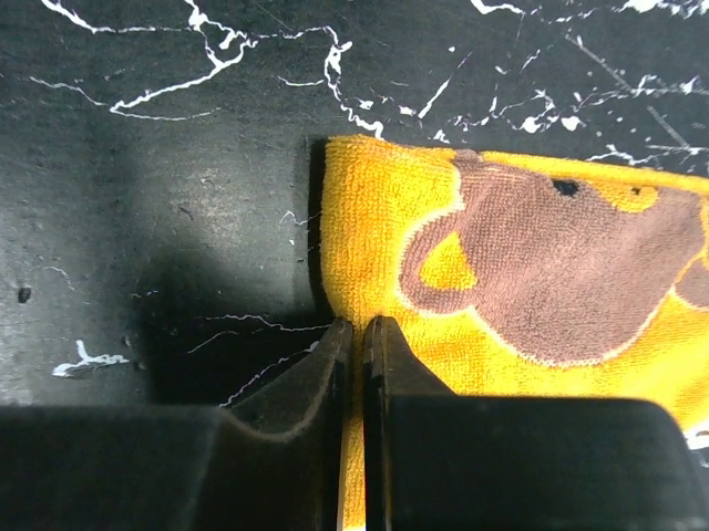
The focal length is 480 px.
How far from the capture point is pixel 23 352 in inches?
4.70

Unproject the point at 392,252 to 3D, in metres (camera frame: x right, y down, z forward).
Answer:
(0.012, -0.004, 0.144)

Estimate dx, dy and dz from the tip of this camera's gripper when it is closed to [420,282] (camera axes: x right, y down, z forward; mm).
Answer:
(19, -13, 2)

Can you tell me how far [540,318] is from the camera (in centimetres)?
17.3

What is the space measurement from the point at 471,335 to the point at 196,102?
111mm

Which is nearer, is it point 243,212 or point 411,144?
point 243,212

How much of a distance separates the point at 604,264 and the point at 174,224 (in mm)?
154

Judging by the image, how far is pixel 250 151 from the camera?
137 mm

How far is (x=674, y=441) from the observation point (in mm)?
31

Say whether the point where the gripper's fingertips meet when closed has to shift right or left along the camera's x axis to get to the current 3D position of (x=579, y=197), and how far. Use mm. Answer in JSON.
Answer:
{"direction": "right", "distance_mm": 80}

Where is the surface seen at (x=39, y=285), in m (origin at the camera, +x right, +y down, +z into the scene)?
(-0.075, 0.005, 0.119)

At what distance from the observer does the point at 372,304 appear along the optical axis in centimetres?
14.4

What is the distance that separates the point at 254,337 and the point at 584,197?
0.125m

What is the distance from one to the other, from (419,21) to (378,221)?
69mm

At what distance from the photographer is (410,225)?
0.477ft

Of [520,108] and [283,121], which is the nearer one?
[283,121]

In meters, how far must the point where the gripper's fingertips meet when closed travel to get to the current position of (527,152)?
0.094

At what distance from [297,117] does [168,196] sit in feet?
0.138

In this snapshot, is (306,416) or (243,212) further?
(243,212)

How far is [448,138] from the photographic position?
0.537 feet

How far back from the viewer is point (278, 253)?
5.63 inches

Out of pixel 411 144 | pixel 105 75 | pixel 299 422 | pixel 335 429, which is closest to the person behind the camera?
pixel 299 422

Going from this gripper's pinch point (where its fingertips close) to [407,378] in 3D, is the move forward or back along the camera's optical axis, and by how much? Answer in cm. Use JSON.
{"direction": "back", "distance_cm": 5.8}

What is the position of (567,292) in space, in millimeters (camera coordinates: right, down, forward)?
(81, 10, 177)

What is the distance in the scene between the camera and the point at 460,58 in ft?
0.532

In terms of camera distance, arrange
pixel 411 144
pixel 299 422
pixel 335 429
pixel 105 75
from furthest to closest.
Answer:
pixel 411 144 → pixel 105 75 → pixel 335 429 → pixel 299 422

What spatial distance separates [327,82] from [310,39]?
0.041 feet
